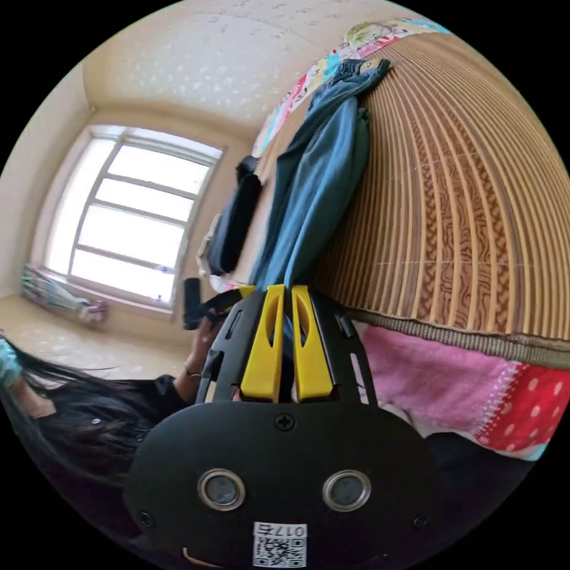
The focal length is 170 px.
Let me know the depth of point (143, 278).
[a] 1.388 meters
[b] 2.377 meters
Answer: a
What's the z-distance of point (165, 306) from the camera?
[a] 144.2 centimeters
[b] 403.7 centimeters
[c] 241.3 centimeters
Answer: a
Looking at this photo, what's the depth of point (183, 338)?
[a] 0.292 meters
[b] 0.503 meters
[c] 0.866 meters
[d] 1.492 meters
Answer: d
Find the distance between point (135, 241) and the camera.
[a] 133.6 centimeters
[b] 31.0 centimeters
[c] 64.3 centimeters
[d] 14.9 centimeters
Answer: a
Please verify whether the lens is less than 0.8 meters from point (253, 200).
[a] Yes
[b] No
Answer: a
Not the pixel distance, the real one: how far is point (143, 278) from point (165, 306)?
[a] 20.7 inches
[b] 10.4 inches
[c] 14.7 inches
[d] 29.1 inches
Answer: c
